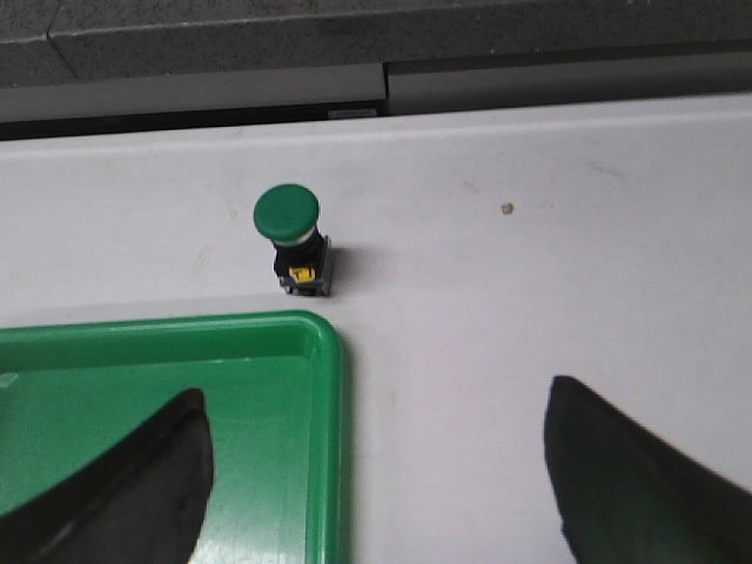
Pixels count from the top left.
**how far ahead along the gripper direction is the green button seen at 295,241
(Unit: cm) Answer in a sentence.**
The remaining forward travel before the fingers are even with the green button seen at 295,241 is 21.5 centimeters.

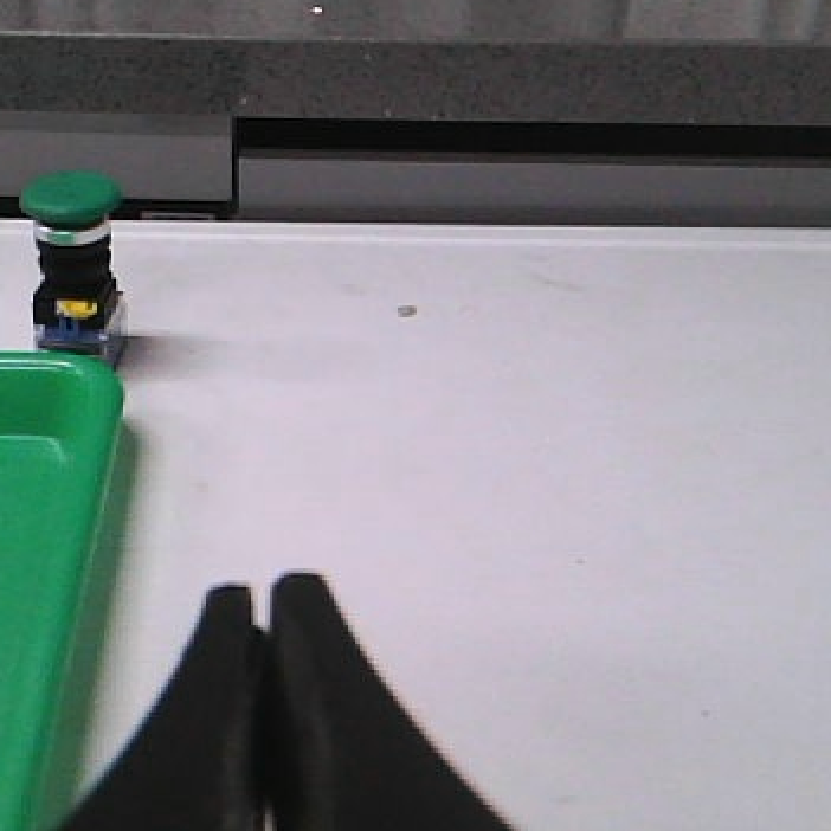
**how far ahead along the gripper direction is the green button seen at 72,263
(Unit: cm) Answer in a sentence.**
The remaining forward travel before the fingers are even with the green button seen at 72,263 is 33.0 centimeters.

